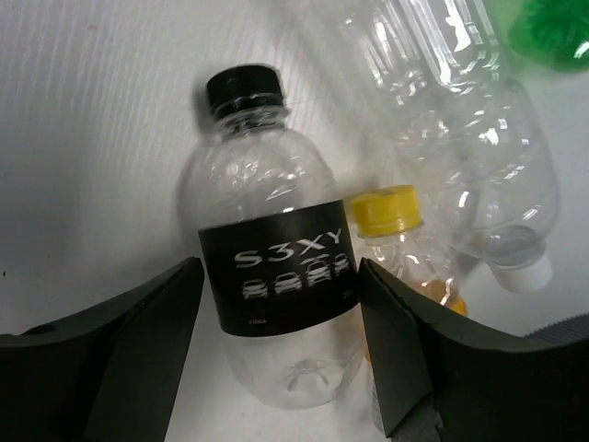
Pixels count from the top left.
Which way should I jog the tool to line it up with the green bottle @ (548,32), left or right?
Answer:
Confirmed: right.
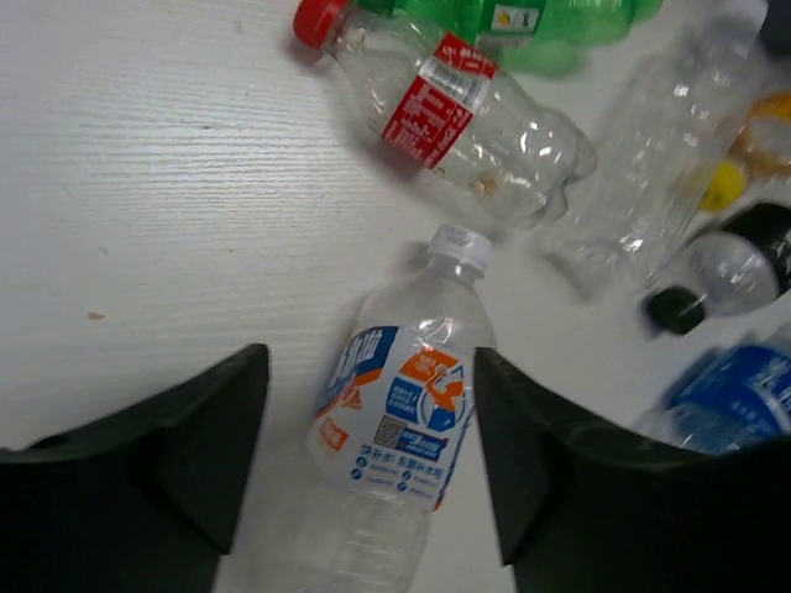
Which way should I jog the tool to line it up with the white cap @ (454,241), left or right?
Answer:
Confirmed: right.
